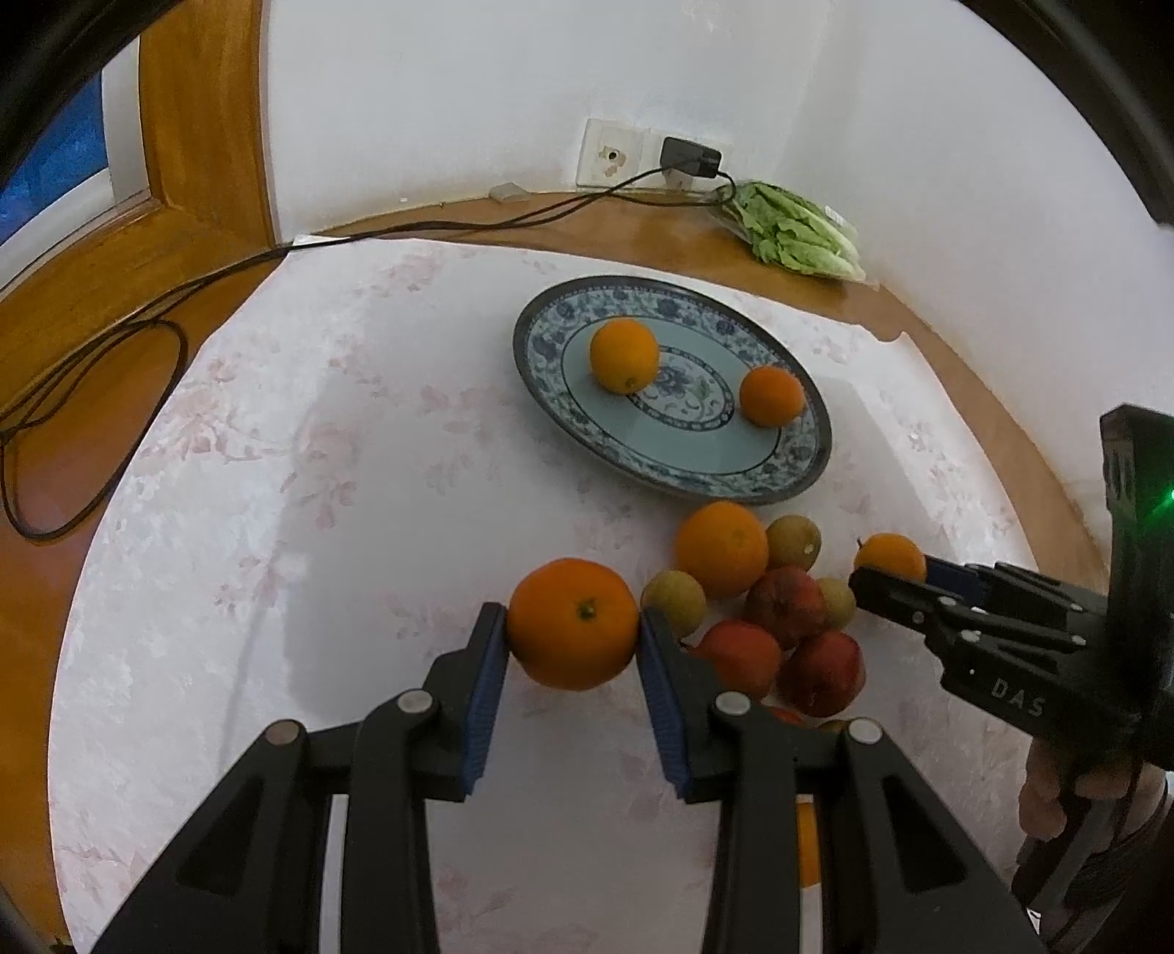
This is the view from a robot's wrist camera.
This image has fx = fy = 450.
Prompt: Between the large orange at (572, 617) and the red apple at (821, 677), how far is it?
Response: 3.7 inches.

Prompt: What does the large orange at (572, 617) measure across?
Response: 1.3 inches.

Prompt: Camera-wise, the red apple at (821, 677) or the large orange at (572, 617), which is closer?
Response: The large orange.

